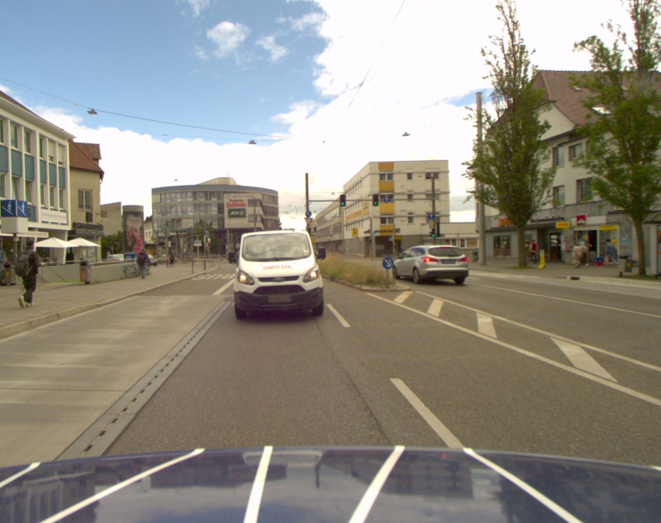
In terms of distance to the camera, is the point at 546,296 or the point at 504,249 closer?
the point at 546,296

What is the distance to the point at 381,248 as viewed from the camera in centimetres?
6791

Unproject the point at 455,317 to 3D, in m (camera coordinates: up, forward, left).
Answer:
(-1.19, 8.89, -2.57)

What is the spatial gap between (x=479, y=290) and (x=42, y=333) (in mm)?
13136

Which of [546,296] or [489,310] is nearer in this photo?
[489,310]

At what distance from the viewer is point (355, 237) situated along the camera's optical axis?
249ft

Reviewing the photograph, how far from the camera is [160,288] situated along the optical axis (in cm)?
1522

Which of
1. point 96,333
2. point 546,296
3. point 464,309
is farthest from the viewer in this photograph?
point 546,296

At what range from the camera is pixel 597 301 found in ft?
40.1

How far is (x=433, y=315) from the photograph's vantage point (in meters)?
9.14

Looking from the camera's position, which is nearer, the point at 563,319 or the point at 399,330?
the point at 399,330

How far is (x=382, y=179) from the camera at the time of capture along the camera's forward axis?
67699 mm

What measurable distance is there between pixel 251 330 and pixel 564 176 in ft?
101

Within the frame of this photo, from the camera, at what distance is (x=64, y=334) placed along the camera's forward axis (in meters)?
7.00

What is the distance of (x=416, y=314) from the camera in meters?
9.36

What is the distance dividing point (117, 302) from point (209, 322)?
419 centimetres

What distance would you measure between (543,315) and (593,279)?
476 inches

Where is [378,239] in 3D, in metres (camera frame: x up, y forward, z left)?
(3.70, 67.81, -7.47)

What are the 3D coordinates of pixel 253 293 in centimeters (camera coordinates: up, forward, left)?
(-65, 772, 162)

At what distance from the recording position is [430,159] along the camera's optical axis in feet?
208

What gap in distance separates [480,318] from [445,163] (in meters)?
59.2

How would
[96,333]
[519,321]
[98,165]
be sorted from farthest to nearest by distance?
1. [98,165]
2. [519,321]
3. [96,333]

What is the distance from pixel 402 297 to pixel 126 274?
14.7 metres
